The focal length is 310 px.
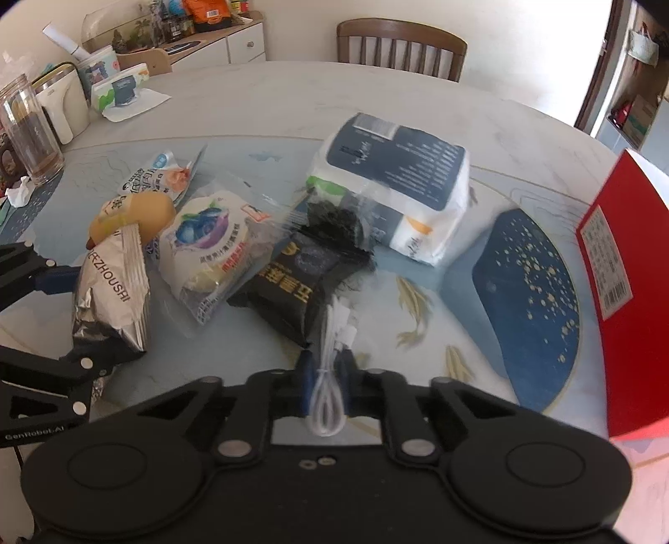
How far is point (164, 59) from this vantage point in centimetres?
48.9

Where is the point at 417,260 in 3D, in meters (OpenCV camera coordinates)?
(0.060, -0.017, 0.204)

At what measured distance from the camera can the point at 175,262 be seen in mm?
162

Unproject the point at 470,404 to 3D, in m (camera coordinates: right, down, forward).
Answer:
(0.040, 0.033, 0.076)

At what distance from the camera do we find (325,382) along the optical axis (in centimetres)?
12.7

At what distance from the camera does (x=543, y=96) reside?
81.5 cm

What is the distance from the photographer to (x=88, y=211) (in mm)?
250

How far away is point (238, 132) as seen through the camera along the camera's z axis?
1.026 ft

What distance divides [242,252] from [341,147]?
0.334ft

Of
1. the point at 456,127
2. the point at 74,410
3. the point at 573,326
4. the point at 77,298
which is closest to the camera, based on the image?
the point at 74,410

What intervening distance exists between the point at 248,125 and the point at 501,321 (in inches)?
12.86

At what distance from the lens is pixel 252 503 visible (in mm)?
42

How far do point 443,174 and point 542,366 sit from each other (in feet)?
0.465

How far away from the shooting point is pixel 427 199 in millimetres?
192

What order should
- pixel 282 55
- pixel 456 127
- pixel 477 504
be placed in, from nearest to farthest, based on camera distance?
pixel 477 504, pixel 456 127, pixel 282 55

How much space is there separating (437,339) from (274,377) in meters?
0.119

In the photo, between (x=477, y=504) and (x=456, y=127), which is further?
(x=456, y=127)

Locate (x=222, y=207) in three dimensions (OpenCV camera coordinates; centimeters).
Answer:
(-6.4, -4.8, 17.7)

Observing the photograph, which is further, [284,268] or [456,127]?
[456,127]

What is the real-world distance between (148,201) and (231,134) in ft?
0.548

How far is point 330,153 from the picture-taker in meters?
0.209

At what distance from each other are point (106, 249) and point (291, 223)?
0.117 metres
